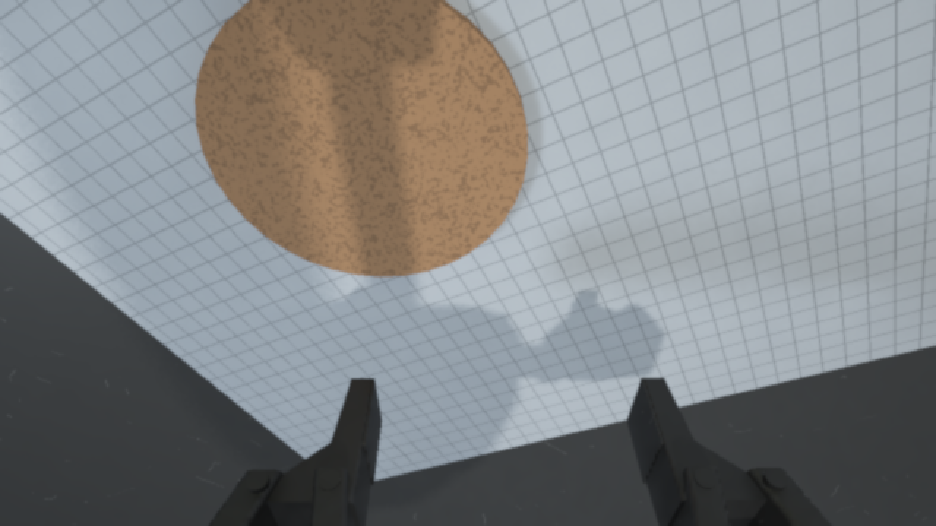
- fingertip-to-coaster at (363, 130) distance: 8.2 centimeters
- the point at (591, 510) left-right relation to gripper: Right
- jaw tip to the point at (581, 139) distance: 7.4 centimeters
- distance from camera to the point at (19, 313): 20.6 centimeters
- lateral correction for the point at (19, 313): Left
